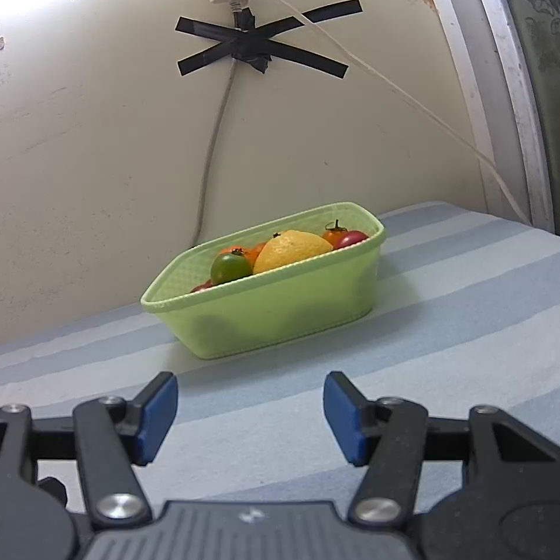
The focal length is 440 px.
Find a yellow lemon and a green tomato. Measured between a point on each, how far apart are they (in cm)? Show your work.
Yellow lemon: at (289, 247), depth ≈ 29.2 cm
Green tomato: at (224, 268), depth ≈ 31.2 cm
Gap in the image plane ≈ 4.7 cm
Depth gap = 31.2 - 29.2 = 2.0 cm
Total distance = √(gap in the image plane² + depth gap²) = √(4.7² + 2.0²) = 5.1 cm
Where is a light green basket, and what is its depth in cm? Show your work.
Pixel: (316, 294)
Edges: (161, 319), (378, 249)
Apparent size = √((378 - 161)² + (319 - 249)²) = 228 px
Real size ≈ 14.9 cm
Distance = focal length × real size / apparent size = 440 × 14.9 / 228 = 28.8 cm
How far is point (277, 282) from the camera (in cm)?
26.7
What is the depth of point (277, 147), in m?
0.52
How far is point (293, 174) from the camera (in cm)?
52.8
